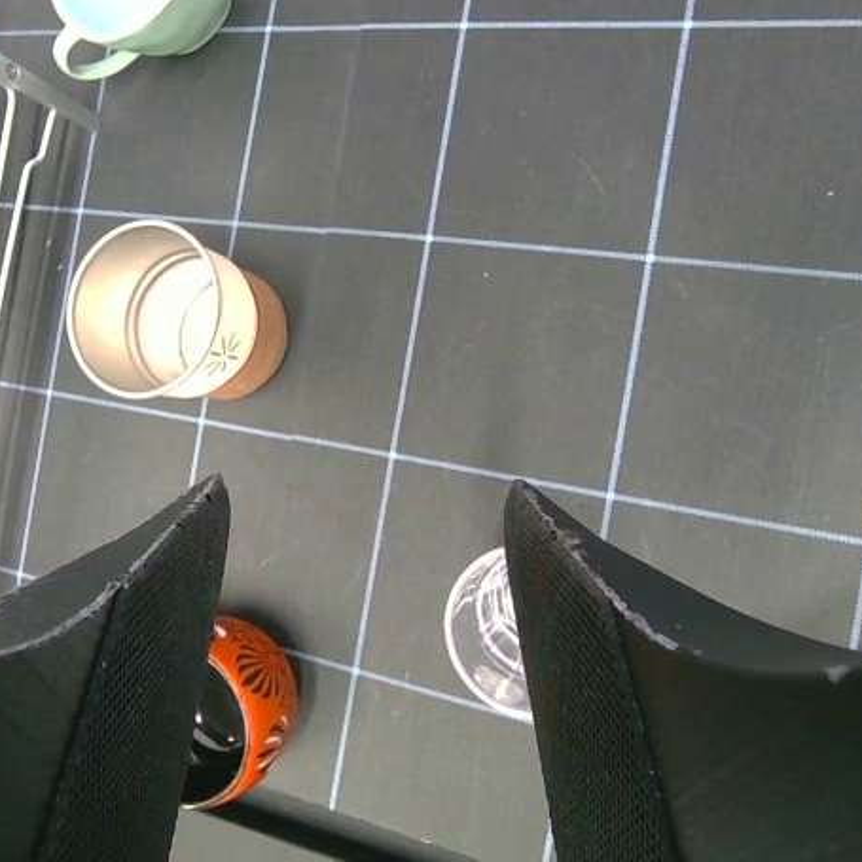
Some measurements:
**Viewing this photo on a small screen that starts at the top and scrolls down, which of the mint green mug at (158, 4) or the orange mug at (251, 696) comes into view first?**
the mint green mug

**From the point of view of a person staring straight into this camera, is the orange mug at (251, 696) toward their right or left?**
right

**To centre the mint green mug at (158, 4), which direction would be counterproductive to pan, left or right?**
right

